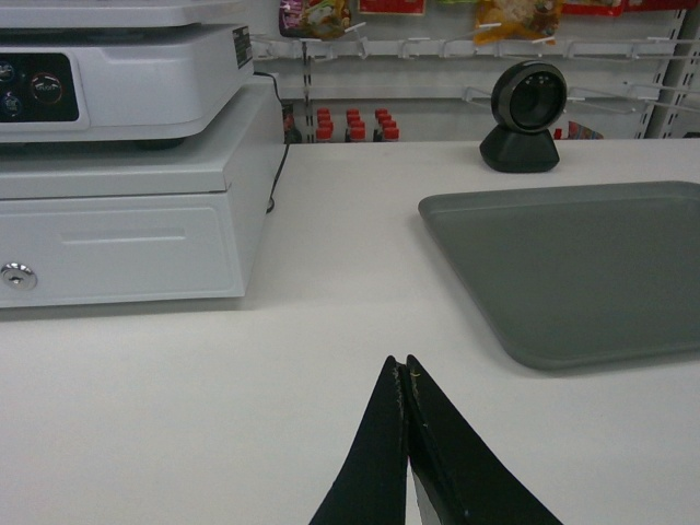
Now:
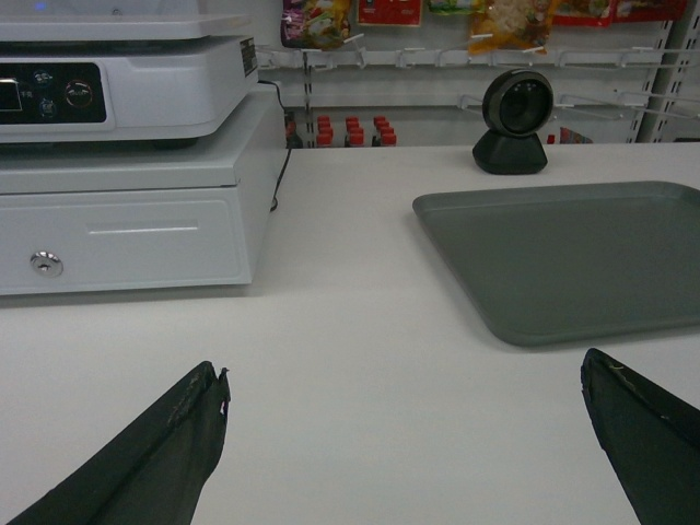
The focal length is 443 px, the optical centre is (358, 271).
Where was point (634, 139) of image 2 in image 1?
[644, 133]
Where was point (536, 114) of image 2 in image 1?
[548, 108]
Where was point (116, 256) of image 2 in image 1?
[95, 267]
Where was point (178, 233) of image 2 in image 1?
[163, 243]
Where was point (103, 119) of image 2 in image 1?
[75, 117]
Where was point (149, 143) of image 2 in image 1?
[131, 143]
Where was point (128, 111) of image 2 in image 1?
[104, 108]
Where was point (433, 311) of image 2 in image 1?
[442, 327]
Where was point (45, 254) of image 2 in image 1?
[17, 265]
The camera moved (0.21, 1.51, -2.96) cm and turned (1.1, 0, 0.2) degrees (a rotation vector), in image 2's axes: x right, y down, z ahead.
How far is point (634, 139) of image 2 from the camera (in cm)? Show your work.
In image 1: (644, 133)
Lens distortion: small
With the camera's turn undone = (644, 133) rotated by (-1.1, 0, -0.2) degrees = (642, 141)
Parallax in x = 642 - 634 = 8 px, too small to triangulate
Depth by eye: about 124.5 cm
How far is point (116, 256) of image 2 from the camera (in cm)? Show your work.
In image 1: (95, 267)
Lens distortion: small
With the camera's turn undone = (95, 267) rotated by (-1.1, 0, -0.2) degrees = (95, 276)
Parallax in x = 95 - 116 = -21 px
Pixels from centre = 95 - 358 = -263 px
Depth = (focal length * move right - pixels from centre * move ahead) / parallax = (443 * 0.21 - (-263) * (-2.96)) / (-21) = (93.03 - 778.48) / (-21) = -685.45 / (-21) = 32.6 cm
